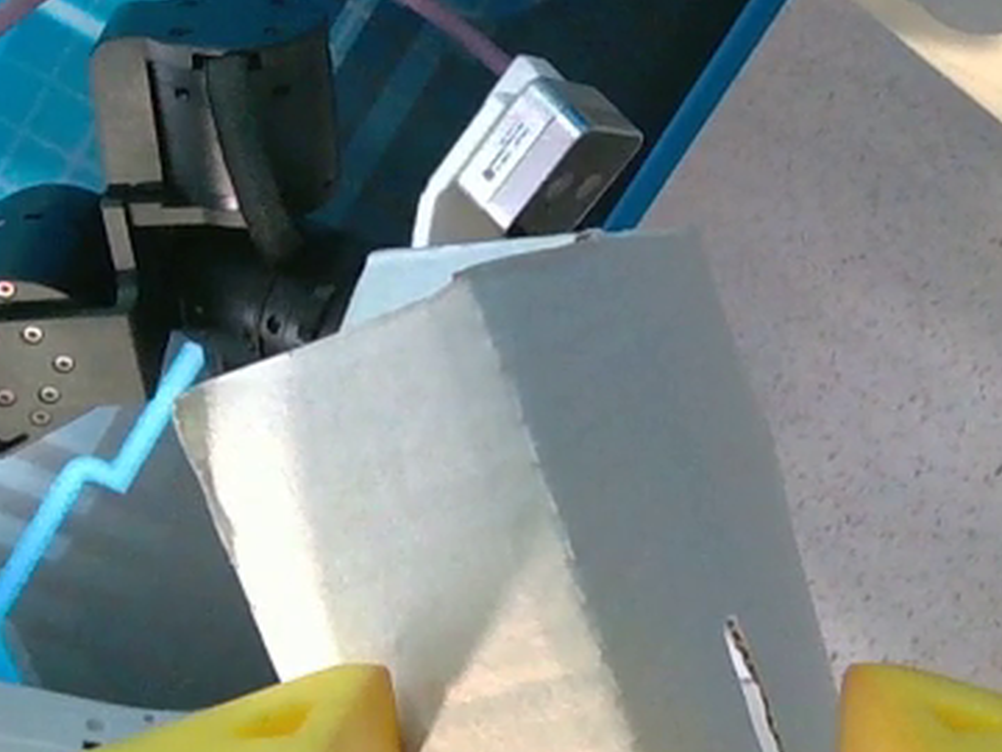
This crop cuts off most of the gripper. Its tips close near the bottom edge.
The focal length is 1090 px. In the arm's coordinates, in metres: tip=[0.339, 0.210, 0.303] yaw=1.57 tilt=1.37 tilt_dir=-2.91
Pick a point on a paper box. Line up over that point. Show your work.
Paper box: pixel (505, 497)
Spot straight below the gripper: (616, 719)
Error right in the image ≈ 0.006 m (as if seen from straight overhead; perspective puts the point's pixel left of the landing spot)
Error up in the image ≈ 0.011 m
Image right, in the arm's axes = (cos(yaw), sin(yaw)) = (cos(1.57), sin(1.57)) = (0.001, 1.000)
Image up, in the arm's axes = (-sin(yaw), cos(yaw)) = (-1.000, 0.001)
Move = error right × image right + error up × image up = 0.006 × (0.001, 1.000) + 0.011 × (-1.000, 0.001) = (-0.011, 0.006) m
New position = tip + move = (0.339, 0.210) + (-0.011, 0.006) = (0.328, 0.216) m
Distance to move = √((-0.011)² + 0.006²) = 0.013 m
Lined up to begin with (within 0.02 m)? 0.013 < 0.02, so yes
